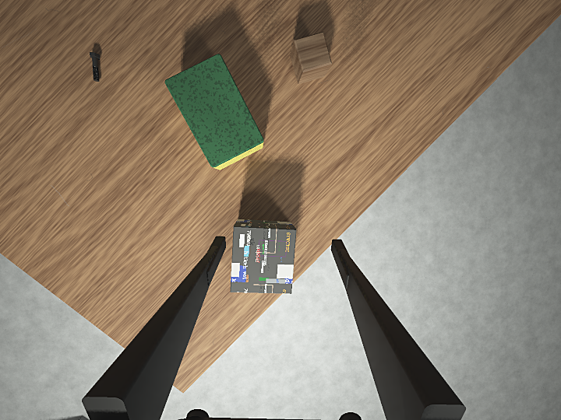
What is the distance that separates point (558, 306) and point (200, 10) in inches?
84.91

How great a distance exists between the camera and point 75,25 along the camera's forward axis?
23.5cm

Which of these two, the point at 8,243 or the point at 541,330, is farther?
the point at 541,330

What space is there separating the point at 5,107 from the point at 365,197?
15.49 inches

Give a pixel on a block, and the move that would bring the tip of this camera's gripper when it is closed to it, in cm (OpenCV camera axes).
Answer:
[310,57], offset (3.1, -17.2, 6.7)

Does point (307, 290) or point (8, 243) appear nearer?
point (8, 243)

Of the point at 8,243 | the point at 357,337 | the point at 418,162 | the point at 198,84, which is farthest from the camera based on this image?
the point at 357,337

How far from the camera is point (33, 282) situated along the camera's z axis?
108.3 cm

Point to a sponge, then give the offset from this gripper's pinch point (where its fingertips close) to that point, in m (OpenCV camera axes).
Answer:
[216, 112], offset (-0.058, -0.114, 0.055)

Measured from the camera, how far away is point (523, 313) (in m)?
1.338

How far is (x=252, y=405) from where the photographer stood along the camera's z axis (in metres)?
1.249

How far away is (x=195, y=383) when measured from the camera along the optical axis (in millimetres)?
1206

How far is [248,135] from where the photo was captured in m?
0.223

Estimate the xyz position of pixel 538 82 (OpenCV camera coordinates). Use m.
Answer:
(1.312, -0.649, 1.196)

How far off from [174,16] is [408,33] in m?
0.255

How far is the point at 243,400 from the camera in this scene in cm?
124.1

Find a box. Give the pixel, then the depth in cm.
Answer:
(262,257), 22.9 cm

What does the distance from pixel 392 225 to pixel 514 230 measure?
0.700m

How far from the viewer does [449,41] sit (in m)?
0.270

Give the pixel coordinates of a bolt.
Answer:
[95, 65]

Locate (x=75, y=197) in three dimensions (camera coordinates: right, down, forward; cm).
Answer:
(-22.0, -1.4, 25.2)
